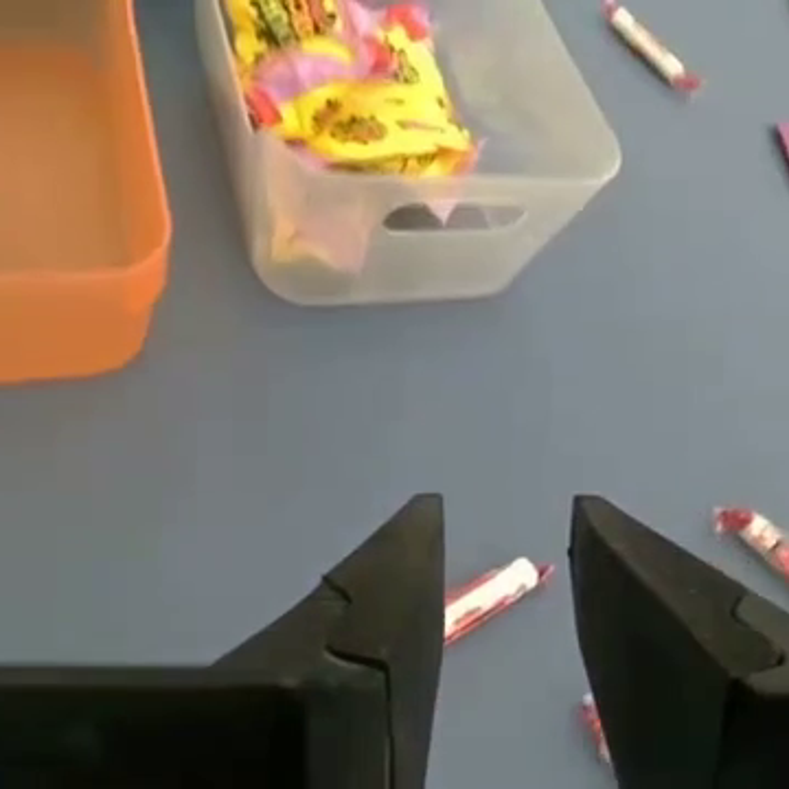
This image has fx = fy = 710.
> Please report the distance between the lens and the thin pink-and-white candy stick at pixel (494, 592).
249 millimeters
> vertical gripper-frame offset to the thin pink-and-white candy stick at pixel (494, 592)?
Down: 96 millimeters
